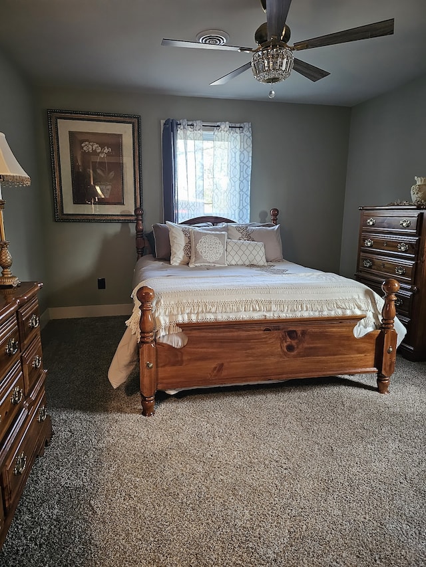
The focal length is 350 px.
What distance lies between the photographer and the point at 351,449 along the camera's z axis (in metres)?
1.75

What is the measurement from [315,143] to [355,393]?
324 cm

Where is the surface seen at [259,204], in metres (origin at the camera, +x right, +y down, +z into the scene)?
(0.57, -0.98, 4.34)

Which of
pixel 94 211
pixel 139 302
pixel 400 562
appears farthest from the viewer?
pixel 94 211

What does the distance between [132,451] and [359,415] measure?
1.31 meters

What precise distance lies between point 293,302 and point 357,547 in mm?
1237

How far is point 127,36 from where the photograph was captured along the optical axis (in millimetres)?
2580

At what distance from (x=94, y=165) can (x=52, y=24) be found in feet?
5.04

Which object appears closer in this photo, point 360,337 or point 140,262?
point 360,337

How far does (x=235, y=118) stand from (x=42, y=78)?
204cm

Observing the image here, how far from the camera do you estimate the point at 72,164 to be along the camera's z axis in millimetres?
3826

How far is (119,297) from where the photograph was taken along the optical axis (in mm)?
4199

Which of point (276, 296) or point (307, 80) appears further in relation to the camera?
point (307, 80)

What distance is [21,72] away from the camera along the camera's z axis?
3.24 metres

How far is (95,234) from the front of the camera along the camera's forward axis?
13.2 ft

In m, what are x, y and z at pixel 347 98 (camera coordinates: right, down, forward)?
(1.54, -2.14, 4.03)

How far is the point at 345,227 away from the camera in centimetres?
459

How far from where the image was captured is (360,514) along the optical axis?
4.50 feet

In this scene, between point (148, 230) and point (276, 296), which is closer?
point (276, 296)

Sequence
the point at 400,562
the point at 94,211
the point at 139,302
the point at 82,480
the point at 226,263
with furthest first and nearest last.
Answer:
1. the point at 94,211
2. the point at 226,263
3. the point at 139,302
4. the point at 82,480
5. the point at 400,562

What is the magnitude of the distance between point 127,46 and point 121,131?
3.94 ft

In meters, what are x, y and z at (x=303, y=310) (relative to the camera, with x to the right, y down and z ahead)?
(0.57, 0.17, 2.18)

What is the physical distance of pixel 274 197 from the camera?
437cm
